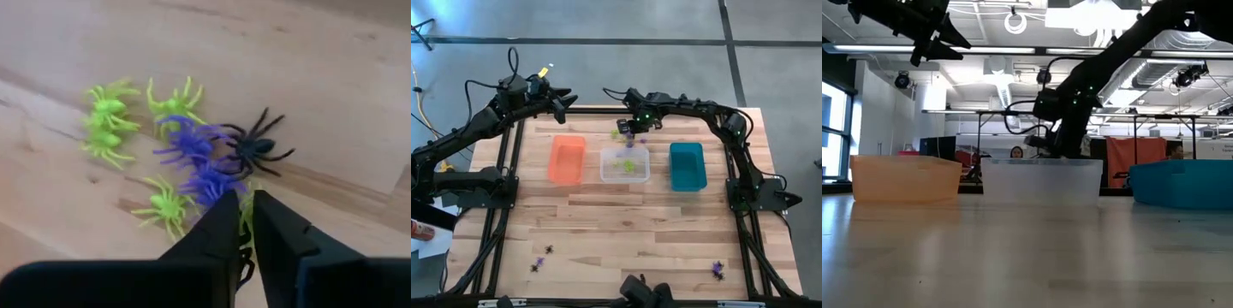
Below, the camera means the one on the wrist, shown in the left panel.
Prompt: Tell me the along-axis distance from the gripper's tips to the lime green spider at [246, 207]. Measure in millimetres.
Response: The fingertips would draw even with the lime green spider at [246, 207] after a forward move of 8 mm.

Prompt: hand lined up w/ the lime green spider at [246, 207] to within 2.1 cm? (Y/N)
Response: Y

